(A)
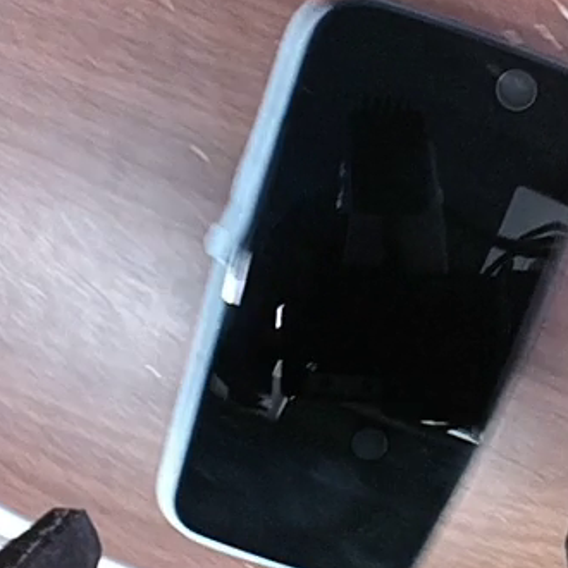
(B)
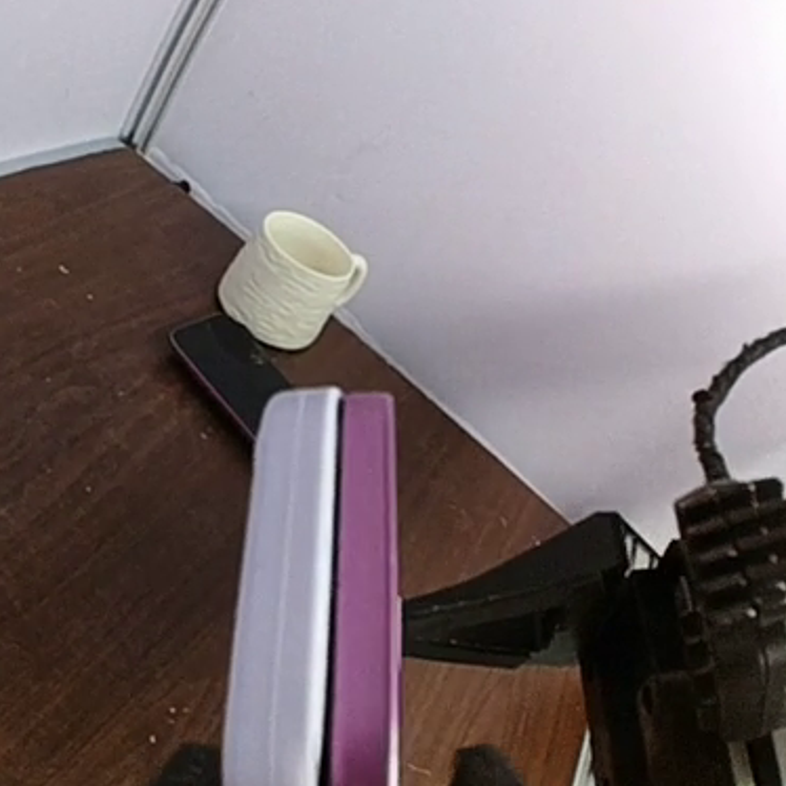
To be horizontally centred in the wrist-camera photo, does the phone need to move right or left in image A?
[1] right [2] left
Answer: 2
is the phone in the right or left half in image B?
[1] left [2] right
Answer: 1
